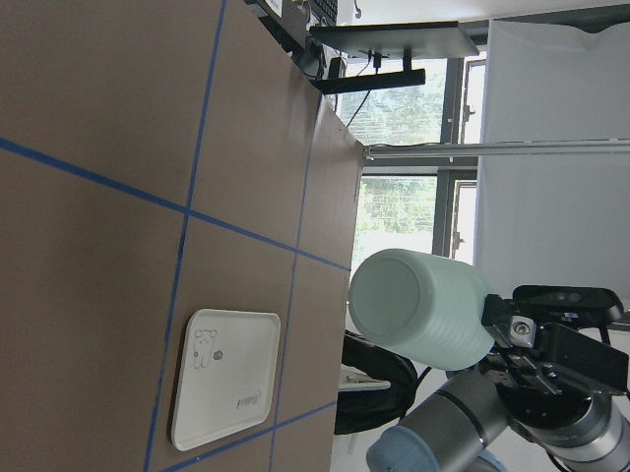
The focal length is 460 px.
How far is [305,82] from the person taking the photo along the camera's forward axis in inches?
42.11

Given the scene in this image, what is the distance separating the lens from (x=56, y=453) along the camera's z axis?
53.4 centimetres

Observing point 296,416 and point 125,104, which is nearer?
point 125,104

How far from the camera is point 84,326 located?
560 millimetres

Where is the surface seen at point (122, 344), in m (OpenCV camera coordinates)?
(-0.260, 0.144, 0.617)

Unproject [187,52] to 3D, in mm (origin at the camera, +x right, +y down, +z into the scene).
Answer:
(-194, -283, 696)

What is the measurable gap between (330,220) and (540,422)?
2.899 ft

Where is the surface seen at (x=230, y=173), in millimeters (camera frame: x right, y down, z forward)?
(-151, -116, 821)

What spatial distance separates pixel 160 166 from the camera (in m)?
0.66

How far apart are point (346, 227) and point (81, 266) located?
0.91 metres

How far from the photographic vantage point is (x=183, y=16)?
68.4 cm

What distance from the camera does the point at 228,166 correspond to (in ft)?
2.67

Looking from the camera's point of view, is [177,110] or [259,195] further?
[259,195]

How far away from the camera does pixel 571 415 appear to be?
1.319 feet

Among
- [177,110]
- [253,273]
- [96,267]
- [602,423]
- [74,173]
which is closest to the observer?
[602,423]

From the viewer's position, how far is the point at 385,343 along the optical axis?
35.2 centimetres

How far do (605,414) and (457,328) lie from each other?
0.18 m

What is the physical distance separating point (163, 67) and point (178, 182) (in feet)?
0.54

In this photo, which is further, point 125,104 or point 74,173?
point 125,104

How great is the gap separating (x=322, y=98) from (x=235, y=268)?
542 mm

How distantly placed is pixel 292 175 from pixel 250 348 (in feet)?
1.29

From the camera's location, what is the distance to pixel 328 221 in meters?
1.25

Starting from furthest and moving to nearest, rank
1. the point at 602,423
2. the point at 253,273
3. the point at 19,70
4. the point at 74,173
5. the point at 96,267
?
the point at 253,273, the point at 96,267, the point at 74,173, the point at 19,70, the point at 602,423
